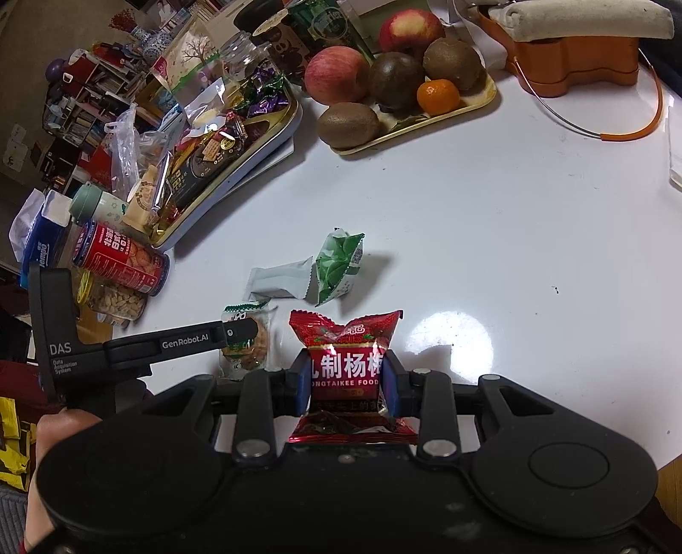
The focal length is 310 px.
[request] Which would the camera see as farther away: pixel (242, 14) or pixel (101, 438)?
A. pixel (101, 438) B. pixel (242, 14)
[reply] B. pixel (242, 14)
[request] Range to pixel (333, 459)?
A. 0.02 meters B. 0.03 meters C. 0.05 meters D. 0.01 meters
[reply] C. 0.05 meters
[request] Compute the depth of pixel (475, 220) in camera coordinates.
A. 0.11 meters B. 0.06 meters C. 0.23 meters D. 0.47 meters
[reply] C. 0.23 meters
[request] Is pixel (515, 457) less than 0.1 meters out from the lens?
A. Yes B. No
[reply] A. Yes
[request] Give me the depth of pixel (515, 324).
A. 0.03 meters B. 0.19 meters C. 0.06 meters D. 0.11 meters
[reply] B. 0.19 meters
[request] Depth reading at pixel (470, 276)?
A. 0.31 meters B. 0.22 meters
[reply] B. 0.22 meters
